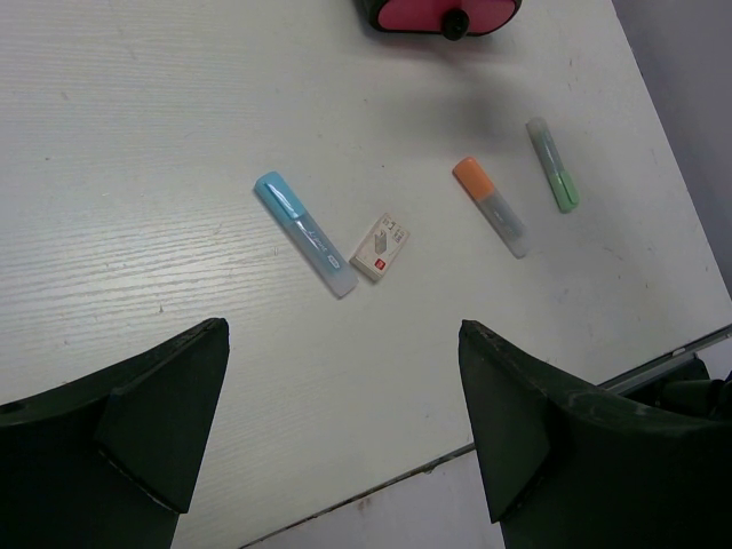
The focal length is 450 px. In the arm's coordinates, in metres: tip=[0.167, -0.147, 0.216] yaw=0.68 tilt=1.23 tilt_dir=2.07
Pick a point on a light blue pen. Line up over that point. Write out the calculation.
Light blue pen: pixel (303, 235)
Where the gripper would land: (223, 376)
Error right in the image ≈ 0.050 m
Error up in the image ≈ 0.115 m
Image right, in the arm's axes = (cos(yaw), sin(yaw)) = (cos(0.68), sin(0.68)) = (0.778, 0.629)
Image up, in the arm's axes = (-sin(yaw), cos(yaw)) = (-0.629, 0.778)
Move = error right × image right + error up × image up = 0.050 × (0.778, 0.629) + 0.115 × (-0.629, 0.778) = (-0.033, 0.121) m
New position = tip + move = (0.167, -0.147) + (-0.033, 0.121) = (0.134, -0.026) m
Length of the move = √((-0.033)² + 0.121²) = 0.125 m
Already lined up (within 0.02 m)? 0.125 ≥ 0.02, so no
